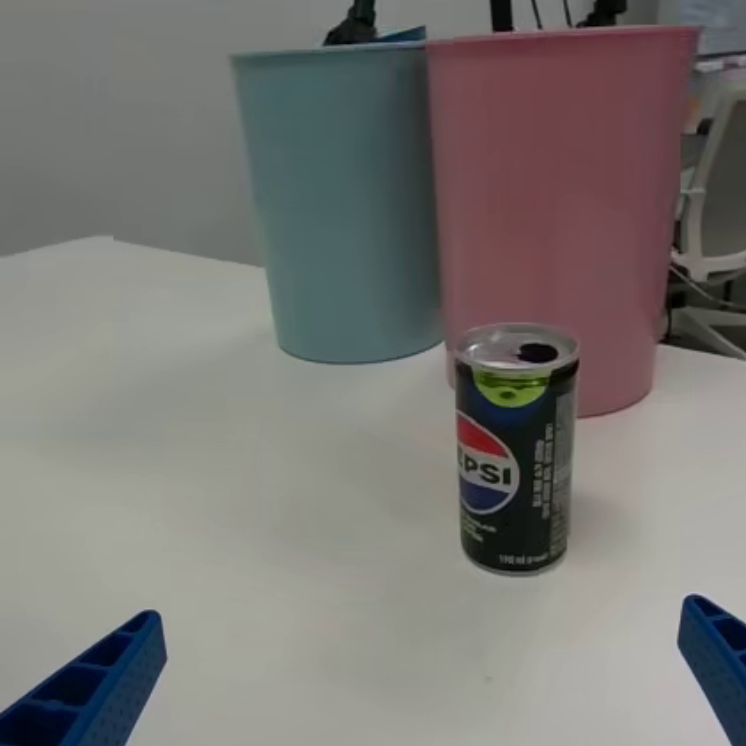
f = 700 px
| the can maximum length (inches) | 4.4 |
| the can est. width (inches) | 1.9 |
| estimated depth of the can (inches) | 10.9 |
